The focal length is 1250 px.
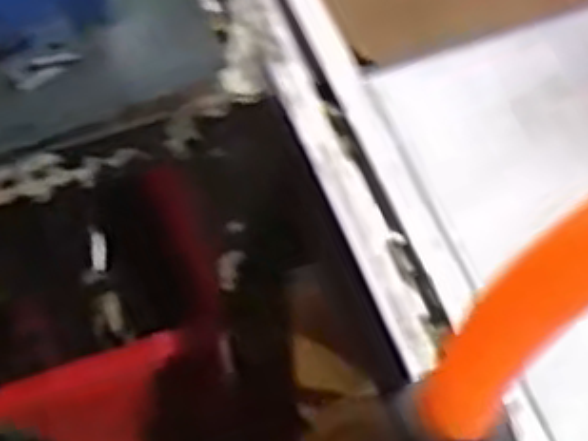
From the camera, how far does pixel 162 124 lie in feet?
1.812

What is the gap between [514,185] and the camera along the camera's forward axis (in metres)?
0.558

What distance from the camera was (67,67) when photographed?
1.857 feet

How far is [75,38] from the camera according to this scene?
0.569 m

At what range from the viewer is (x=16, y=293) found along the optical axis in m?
0.895

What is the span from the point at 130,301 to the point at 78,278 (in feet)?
0.147

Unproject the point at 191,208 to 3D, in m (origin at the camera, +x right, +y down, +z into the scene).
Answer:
(-0.074, -0.009, 0.897)

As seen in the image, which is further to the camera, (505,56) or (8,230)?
(8,230)

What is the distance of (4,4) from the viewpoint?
550mm

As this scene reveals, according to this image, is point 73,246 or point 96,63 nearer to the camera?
point 96,63

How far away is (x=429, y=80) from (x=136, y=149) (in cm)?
14.0

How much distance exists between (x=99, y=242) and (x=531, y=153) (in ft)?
1.387

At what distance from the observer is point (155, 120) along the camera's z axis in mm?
550

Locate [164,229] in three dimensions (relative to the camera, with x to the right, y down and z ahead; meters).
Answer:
(-0.093, 0.006, 0.901)

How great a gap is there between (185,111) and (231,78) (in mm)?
25

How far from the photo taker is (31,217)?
2.918 ft

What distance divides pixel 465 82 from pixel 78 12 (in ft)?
0.595

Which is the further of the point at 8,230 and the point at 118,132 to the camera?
the point at 8,230

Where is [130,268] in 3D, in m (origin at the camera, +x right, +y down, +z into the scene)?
(-0.119, 0.035, 0.910)

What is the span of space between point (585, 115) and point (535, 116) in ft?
0.072

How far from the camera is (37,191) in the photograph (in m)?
0.560
